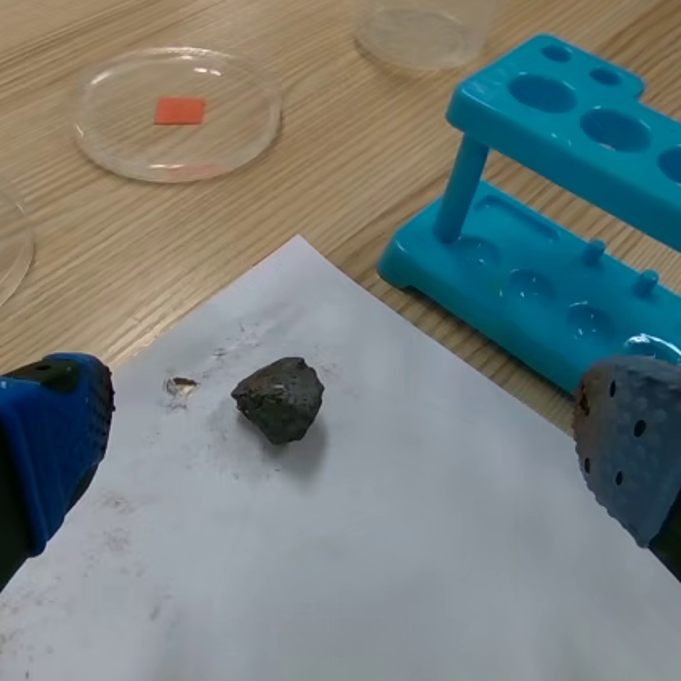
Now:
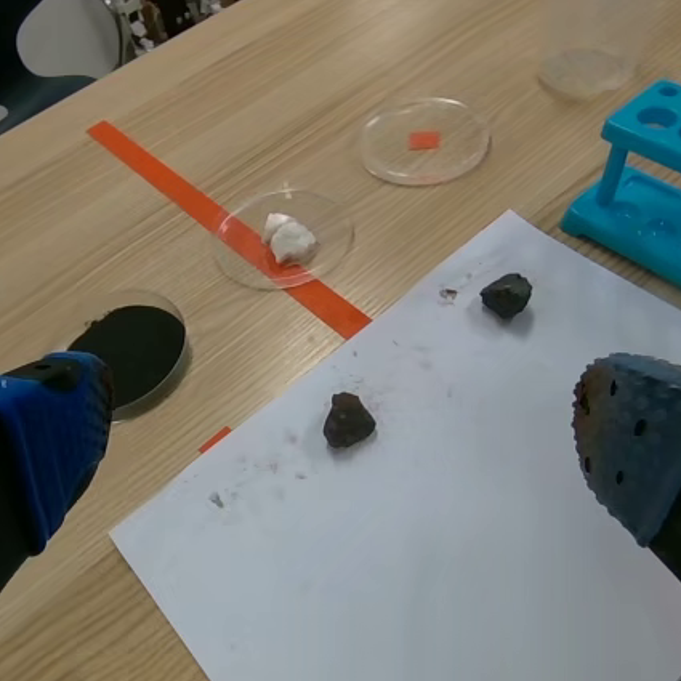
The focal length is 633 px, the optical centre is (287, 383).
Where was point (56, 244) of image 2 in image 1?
out of view
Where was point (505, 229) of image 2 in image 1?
[290, 271]
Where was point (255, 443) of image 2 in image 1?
out of view
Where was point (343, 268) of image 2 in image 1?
[1, 324]
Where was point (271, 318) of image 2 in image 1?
out of view
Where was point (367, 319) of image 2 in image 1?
hidden
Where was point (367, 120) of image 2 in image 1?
[97, 73]
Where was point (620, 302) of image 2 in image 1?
[471, 413]
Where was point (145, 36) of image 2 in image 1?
out of view
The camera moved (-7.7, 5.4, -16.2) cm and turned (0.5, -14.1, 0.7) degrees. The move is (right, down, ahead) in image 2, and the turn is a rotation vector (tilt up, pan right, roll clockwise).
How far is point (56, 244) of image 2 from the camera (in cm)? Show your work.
Same point in image 1: out of view, so can't triangulate
Depth by eye: about 44.5 cm
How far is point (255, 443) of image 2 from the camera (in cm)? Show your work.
Same point in image 1: out of view, so can't triangulate
Depth by eye: about 32.6 cm
